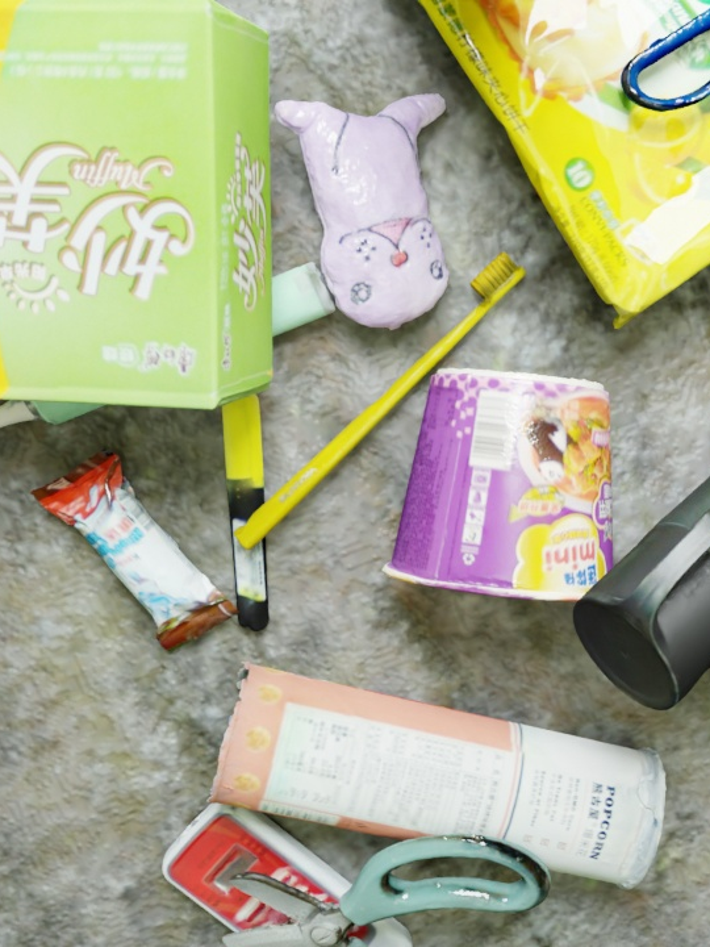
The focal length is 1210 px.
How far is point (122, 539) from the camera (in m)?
0.568
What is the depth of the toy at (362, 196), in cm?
56.2
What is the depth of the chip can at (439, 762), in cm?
59.8
